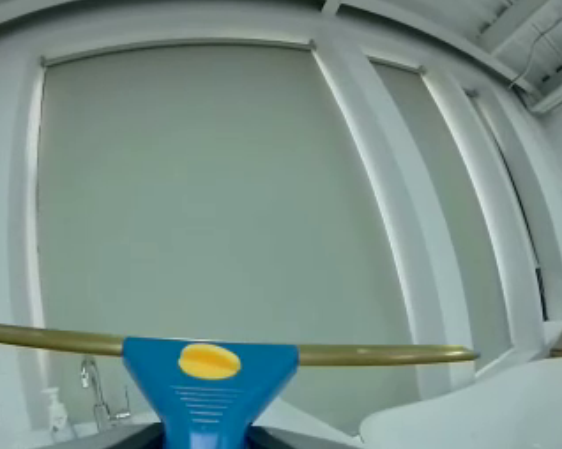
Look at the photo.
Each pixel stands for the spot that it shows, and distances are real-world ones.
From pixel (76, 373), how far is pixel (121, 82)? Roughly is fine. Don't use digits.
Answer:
One hundred twenty-eight centimetres
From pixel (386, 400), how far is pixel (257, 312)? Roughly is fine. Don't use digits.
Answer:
Sixty-eight centimetres
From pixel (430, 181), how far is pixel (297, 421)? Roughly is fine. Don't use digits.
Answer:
One hundred eighteen centimetres
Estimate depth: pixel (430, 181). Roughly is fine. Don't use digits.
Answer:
One hundred twenty-six centimetres
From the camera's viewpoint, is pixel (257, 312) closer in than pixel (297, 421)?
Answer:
No
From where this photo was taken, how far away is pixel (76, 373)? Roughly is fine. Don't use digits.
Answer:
Sixty-one centimetres
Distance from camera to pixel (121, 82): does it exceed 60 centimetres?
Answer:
Yes
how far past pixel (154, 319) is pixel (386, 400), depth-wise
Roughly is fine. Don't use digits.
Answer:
Eighteen centimetres
